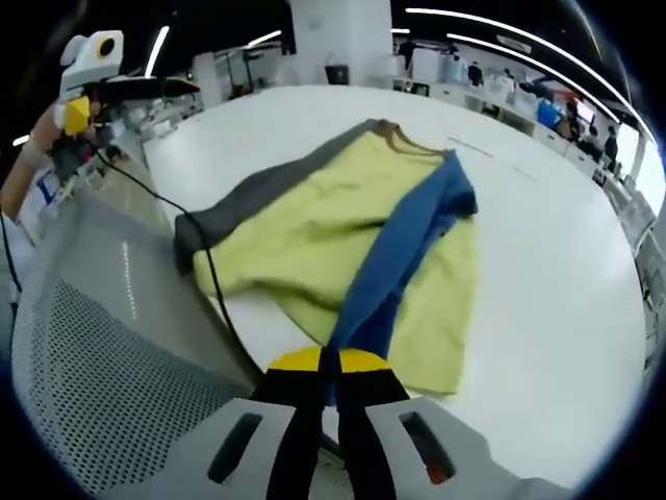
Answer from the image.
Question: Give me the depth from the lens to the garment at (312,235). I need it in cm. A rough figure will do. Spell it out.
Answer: twenty-two centimetres

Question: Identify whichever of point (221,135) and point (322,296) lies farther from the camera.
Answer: point (221,135)

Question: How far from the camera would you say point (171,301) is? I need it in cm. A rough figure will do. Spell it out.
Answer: nineteen centimetres

